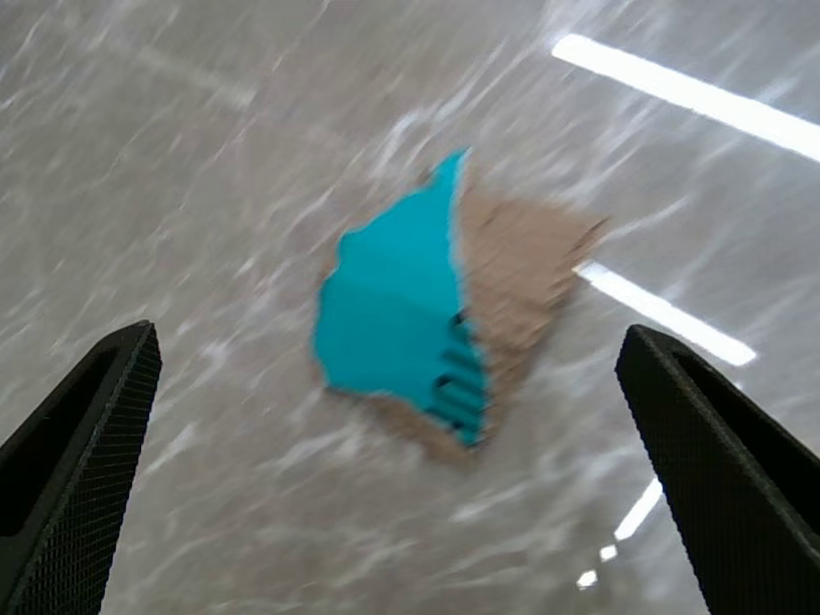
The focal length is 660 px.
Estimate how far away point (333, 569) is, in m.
0.21
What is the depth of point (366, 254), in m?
0.26
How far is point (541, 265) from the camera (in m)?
0.24
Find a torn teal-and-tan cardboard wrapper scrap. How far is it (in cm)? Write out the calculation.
Pixel: (444, 288)
Endpoints: (339, 245), (534, 347)
Apparent size = √((534 − 339)² + (347 − 245)²) = 220 px
True size ≈ 8.6 cm
Depth = focal length × true size ÷ apparent size = 660 × 8.6 ÷ 220 = 25.8 cm
